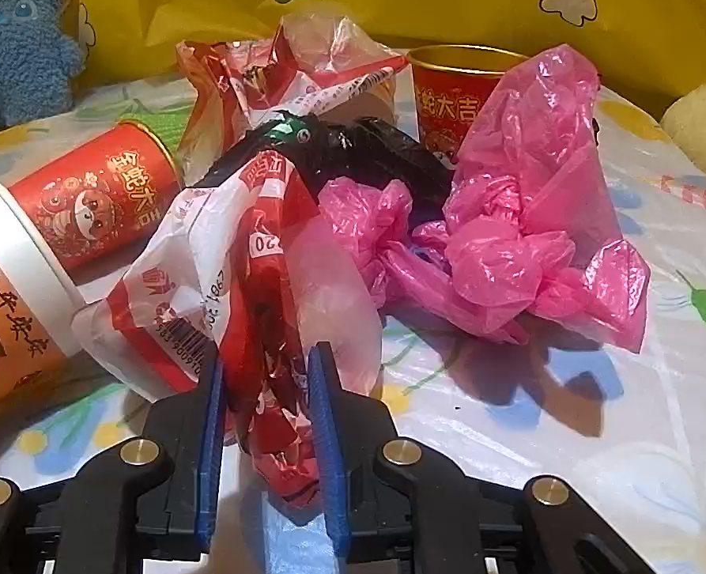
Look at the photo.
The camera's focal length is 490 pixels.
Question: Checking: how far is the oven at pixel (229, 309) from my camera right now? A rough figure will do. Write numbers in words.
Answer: Oven not found

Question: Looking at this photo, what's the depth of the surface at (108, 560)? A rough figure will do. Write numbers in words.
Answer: Five centimetres

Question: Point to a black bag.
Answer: (373, 153)

